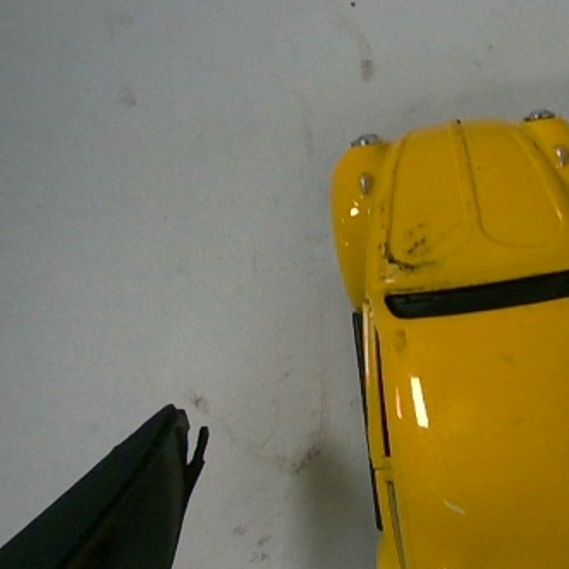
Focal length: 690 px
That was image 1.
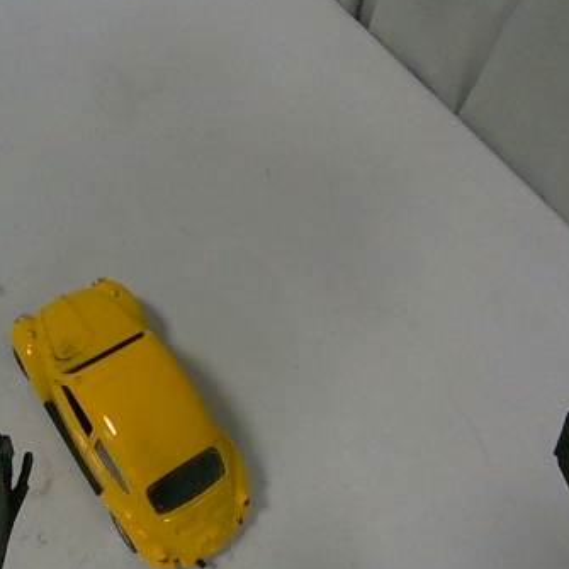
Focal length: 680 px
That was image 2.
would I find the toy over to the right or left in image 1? right
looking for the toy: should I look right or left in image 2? left
